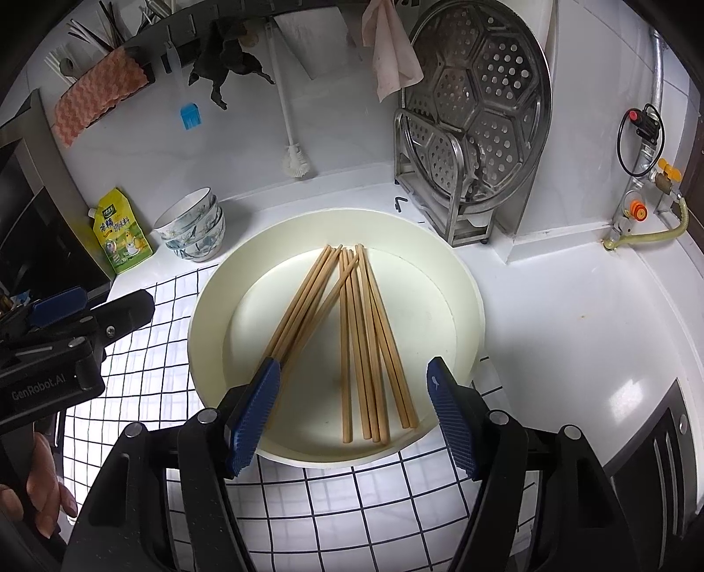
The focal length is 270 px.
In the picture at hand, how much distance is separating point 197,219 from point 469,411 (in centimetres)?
41.6

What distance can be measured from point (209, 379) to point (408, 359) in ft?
0.648

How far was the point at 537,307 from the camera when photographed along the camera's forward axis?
0.303 meters

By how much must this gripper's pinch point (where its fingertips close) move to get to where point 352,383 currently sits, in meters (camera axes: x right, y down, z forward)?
(-0.002, 0.044, 0.123)

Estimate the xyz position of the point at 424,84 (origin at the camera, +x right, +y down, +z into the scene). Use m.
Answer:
(0.105, -0.318, 0.295)

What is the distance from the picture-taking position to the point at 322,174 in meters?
0.475

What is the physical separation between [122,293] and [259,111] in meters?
0.443

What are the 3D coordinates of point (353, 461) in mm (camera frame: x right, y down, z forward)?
(0, 108, 158)

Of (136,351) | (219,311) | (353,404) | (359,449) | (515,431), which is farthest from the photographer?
(136,351)

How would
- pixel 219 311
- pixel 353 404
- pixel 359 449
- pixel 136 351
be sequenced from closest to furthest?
pixel 359 449, pixel 353 404, pixel 219 311, pixel 136 351

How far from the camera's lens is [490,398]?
243 millimetres

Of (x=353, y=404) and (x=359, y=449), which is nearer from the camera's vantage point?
(x=359, y=449)

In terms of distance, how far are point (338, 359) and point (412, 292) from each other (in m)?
0.116

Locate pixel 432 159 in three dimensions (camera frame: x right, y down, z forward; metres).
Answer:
(0.118, -0.209, 0.352)

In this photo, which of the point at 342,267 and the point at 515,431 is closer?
the point at 515,431

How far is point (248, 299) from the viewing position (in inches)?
12.79

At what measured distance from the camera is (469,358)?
0.695ft

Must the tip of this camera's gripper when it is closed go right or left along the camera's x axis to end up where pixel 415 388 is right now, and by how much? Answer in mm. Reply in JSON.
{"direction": "right", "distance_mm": 57}

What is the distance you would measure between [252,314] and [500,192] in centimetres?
31.6

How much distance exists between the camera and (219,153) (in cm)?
38.9

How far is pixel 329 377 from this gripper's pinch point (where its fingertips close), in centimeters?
13.6

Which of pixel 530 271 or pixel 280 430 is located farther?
pixel 530 271

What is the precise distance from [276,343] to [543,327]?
32.7 cm

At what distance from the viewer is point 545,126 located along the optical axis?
0.517 ft

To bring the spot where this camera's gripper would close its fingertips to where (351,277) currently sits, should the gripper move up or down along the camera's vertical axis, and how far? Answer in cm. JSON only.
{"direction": "up", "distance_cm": 6.3}

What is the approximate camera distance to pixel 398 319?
29.0 centimetres

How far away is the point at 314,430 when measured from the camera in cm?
22.5
